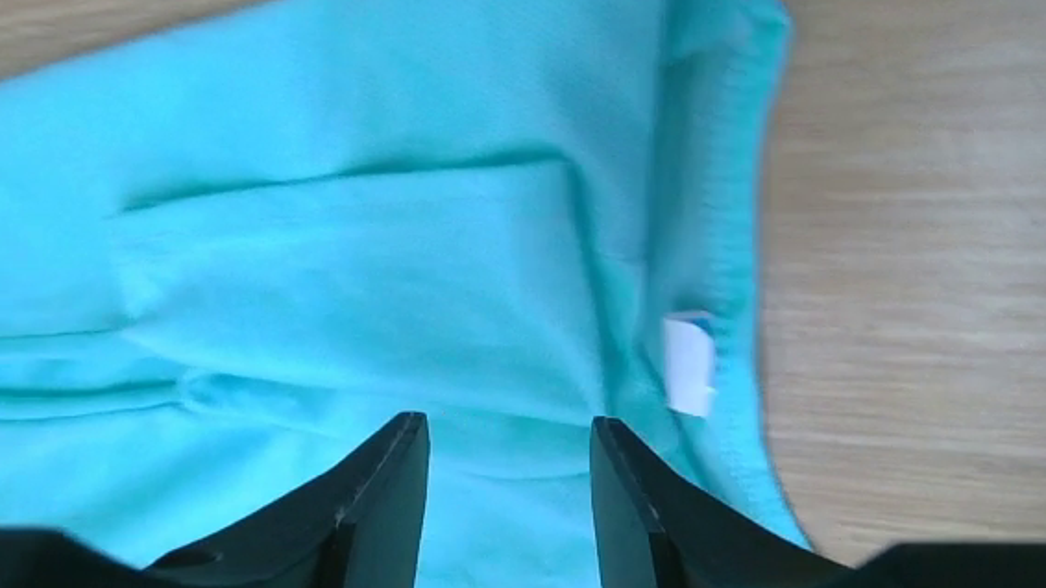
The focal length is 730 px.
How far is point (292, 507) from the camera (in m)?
0.092
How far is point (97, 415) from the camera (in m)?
0.312
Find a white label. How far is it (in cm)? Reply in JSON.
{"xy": [686, 363], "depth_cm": 20.0}
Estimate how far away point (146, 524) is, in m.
0.333
